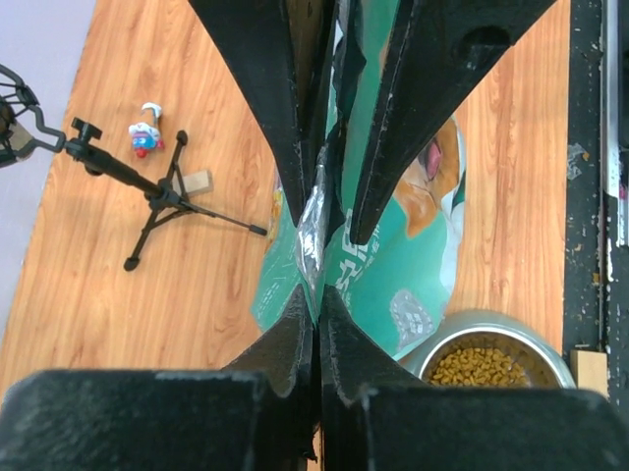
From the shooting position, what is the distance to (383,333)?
8.65 inches

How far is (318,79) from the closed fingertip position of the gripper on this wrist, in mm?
75

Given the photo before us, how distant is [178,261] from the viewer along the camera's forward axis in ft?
1.801

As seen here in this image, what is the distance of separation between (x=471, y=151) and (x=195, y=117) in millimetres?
370

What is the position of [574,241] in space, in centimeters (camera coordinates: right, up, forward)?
(27.0, -0.7, 43.4)

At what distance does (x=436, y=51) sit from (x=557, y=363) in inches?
15.17

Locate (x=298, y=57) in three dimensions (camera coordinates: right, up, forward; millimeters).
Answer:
(-3, 35, 83)

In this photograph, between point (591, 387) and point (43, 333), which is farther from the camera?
point (43, 333)

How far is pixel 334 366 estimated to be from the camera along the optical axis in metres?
0.077

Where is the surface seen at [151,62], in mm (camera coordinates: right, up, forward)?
(-245, 262, 643)

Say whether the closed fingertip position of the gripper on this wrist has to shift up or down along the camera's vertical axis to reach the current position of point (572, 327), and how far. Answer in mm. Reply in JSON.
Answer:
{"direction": "down", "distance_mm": 74}

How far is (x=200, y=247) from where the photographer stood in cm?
54.5

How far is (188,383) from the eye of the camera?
3.4cm

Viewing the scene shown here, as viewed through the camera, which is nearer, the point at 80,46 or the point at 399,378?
the point at 399,378

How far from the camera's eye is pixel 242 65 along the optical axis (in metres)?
0.083

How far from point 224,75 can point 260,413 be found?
627mm

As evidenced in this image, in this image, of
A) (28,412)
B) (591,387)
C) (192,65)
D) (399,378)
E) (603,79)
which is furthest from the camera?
(192,65)

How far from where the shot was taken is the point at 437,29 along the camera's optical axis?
0.069m

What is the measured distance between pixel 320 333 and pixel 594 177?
0.468 meters

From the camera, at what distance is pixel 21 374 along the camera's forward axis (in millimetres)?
574

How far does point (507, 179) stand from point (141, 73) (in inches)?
21.24

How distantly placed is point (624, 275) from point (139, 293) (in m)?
0.553

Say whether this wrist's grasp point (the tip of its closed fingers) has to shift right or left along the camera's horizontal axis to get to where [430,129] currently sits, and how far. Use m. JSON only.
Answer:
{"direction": "right", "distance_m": 0.024}

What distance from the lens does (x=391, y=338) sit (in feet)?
0.735

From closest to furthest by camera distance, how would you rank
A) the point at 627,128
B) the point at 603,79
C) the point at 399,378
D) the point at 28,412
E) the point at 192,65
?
the point at 28,412 < the point at 399,378 < the point at 627,128 < the point at 603,79 < the point at 192,65

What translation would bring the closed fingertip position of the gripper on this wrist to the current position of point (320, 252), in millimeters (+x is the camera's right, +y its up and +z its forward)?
(1, 14, -38)

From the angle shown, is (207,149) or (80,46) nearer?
(207,149)
